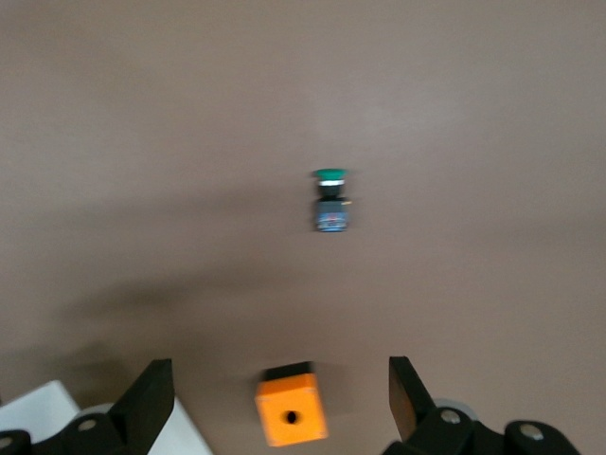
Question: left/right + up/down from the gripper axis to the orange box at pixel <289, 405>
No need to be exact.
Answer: The sideways and vertical offset from the gripper's axis to the orange box at pixel <289, 405> is 1 cm to the left and 21 cm down.

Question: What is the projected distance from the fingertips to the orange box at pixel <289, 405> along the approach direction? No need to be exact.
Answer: The along-axis distance from the fingertips to the orange box at pixel <289, 405> works out to 29 cm.

